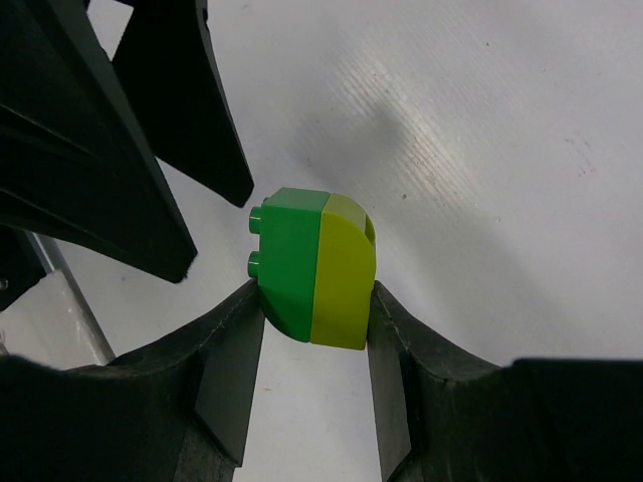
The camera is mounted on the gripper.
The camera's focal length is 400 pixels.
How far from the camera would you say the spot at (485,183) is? 10.4 in
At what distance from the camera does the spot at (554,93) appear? 10.0 in
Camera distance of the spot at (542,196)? 10.0 in
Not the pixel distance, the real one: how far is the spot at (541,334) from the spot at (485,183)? 4.1 in
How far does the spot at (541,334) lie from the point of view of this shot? 9.9 in
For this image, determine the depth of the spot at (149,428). 2.3 in
